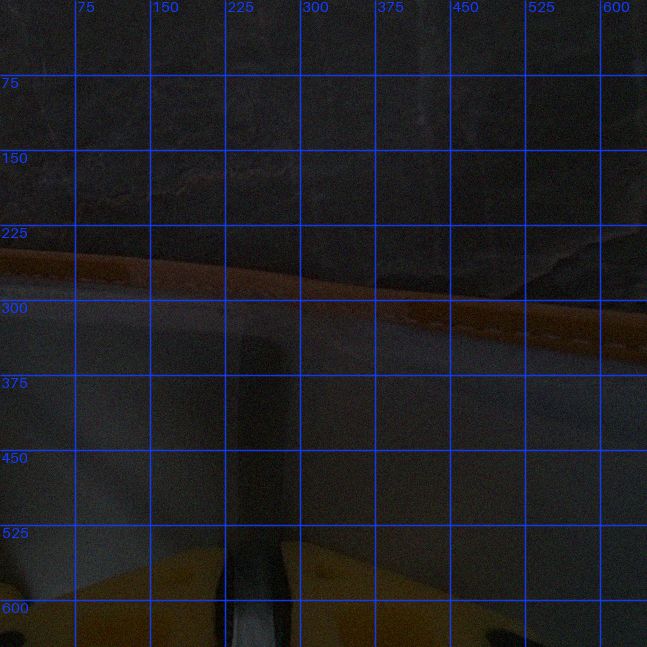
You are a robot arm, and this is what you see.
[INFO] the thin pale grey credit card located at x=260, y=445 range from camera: 84mm
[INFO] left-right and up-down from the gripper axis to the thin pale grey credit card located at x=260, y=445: 1mm right / 23mm up
